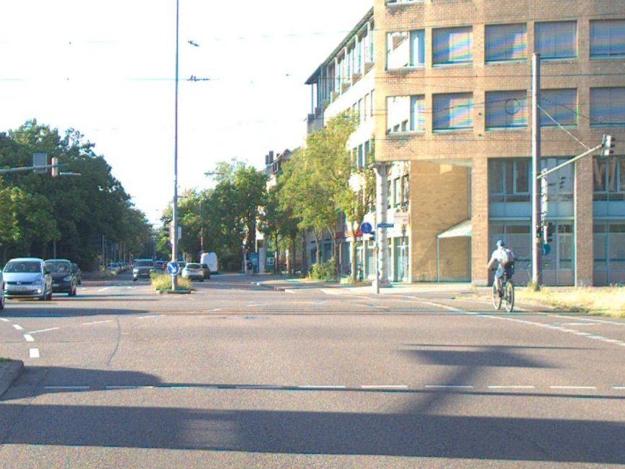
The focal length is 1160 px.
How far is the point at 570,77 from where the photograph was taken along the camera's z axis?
65058mm

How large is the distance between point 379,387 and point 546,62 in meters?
54.9

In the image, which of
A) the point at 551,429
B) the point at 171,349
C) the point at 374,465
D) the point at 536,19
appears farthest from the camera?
the point at 536,19

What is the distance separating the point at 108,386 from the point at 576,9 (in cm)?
5667

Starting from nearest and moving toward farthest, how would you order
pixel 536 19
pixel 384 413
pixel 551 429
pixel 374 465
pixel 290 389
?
pixel 374 465 → pixel 551 429 → pixel 384 413 → pixel 290 389 → pixel 536 19

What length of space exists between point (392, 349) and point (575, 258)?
49.9 meters

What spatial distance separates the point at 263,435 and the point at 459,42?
192 ft

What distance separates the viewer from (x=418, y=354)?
16.5m

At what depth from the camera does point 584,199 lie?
64.9 m

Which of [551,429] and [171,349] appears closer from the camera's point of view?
[551,429]

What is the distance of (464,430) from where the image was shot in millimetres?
9887

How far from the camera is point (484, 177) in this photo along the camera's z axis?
6567 cm

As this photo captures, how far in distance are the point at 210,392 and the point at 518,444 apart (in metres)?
3.85

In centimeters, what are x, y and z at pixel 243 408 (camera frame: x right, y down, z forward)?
(-67, 158, 1112)

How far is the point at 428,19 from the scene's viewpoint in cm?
6648

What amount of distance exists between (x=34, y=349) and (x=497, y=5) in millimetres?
52487

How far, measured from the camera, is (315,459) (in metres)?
8.49

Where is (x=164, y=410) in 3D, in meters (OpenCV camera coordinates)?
(-1.39, 1.57, 10.82)

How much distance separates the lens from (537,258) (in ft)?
200

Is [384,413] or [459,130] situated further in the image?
[459,130]

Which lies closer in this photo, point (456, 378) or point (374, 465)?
point (374, 465)

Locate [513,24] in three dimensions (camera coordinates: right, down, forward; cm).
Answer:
(1102, -1104, 6565)

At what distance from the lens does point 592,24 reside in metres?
65.2
